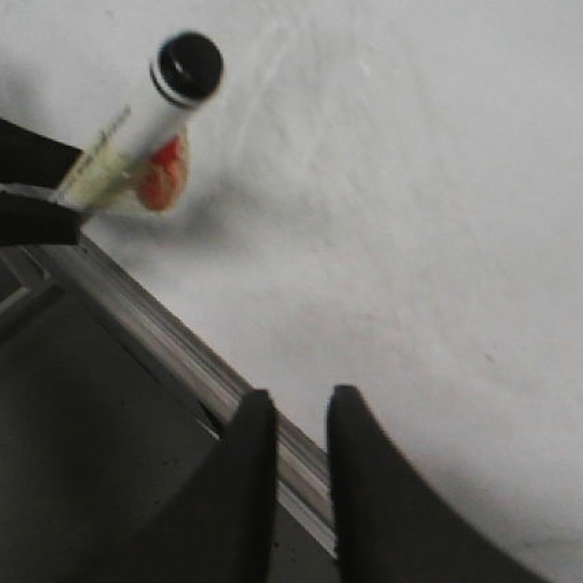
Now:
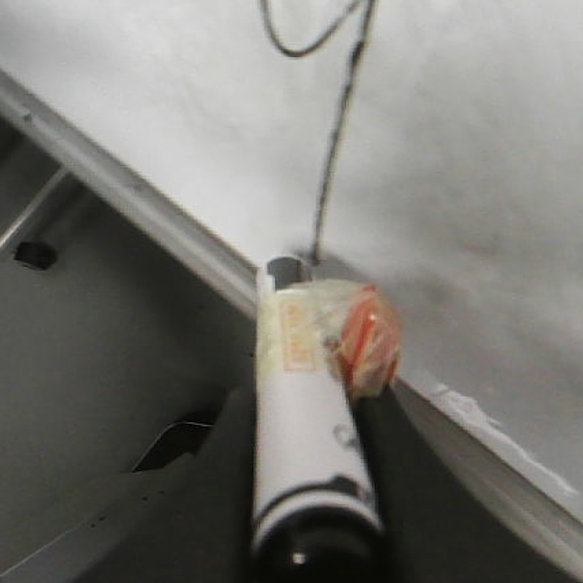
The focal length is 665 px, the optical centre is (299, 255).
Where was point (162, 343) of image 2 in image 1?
[54, 507]
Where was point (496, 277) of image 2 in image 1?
[356, 311]
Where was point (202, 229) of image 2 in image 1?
[136, 284]
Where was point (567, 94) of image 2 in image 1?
[404, 175]
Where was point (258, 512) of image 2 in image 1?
on the gripper
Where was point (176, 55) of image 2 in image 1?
hidden
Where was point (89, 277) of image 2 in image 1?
out of view
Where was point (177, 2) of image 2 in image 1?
hidden
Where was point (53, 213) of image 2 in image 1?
out of view
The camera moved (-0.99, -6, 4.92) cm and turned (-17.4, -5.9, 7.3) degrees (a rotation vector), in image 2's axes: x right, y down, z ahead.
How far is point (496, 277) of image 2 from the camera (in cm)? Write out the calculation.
In image 1: (356, 311)
Lens distortion: small
Without the rotation = (356, 311) rotated by (17.4, 5.9, -7.3) degrees = (422, 94)
Shift in y = 94 - 277 = -183 px
Pixels from centre = 94 - 255 = -161 px
Depth = (focal length * move down - pixels from centre * move ahead) / shift = (665 * (-6) - (-161) * 4.92) / (-183) = (-3990 - (-792.12)) / (-183) = -3197.88 / (-183) = 17.5 cm
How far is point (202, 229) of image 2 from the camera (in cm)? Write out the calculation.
In image 1: (136, 284)
Lens distortion: small
Without the rotation = (136, 284) rotated by (17.4, 5.9, -7.3) degrees = (196, 97)
Shift in y = 97 - 229 = -132 px
Pixels from centre = 97 - 255 = -158 px
Depth = (focal length * move down - pixels from centre * move ahead) / shift = (665 * (-6) - (-158) * 4.92) / (-132) = (-3990 - (-777.36)) / (-132) = -3212.64 / (-132) = 24.3 cm
